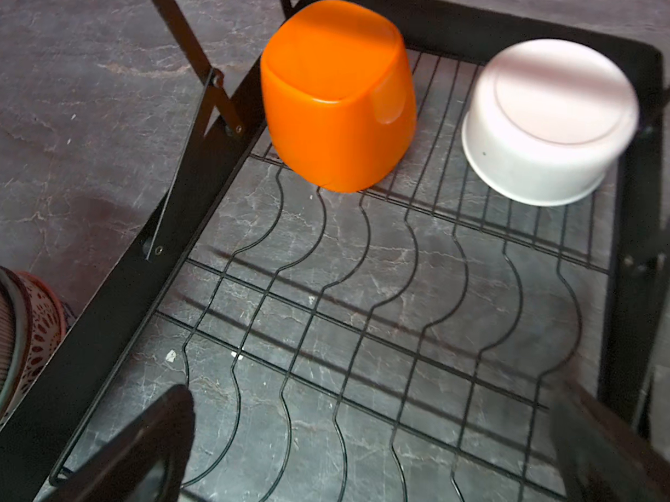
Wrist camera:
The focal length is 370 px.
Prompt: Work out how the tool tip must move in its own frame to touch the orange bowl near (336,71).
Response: 2.2 centimetres left, 5.1 centimetres up and 17.4 centimetres forward

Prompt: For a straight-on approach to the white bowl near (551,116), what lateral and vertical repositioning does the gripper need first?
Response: 11.4 centimetres right and 2.7 centimetres up

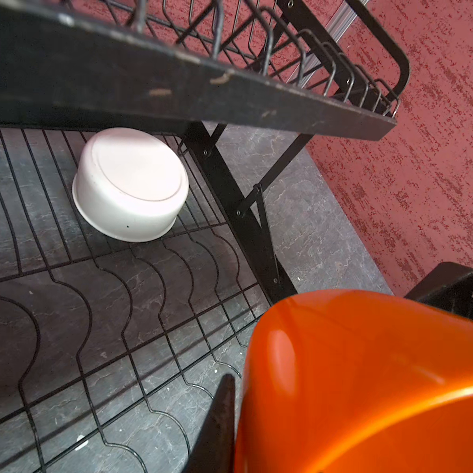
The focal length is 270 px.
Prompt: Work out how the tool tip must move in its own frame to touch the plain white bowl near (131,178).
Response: 11.2 centimetres left, 2.0 centimetres up and 18.3 centimetres forward

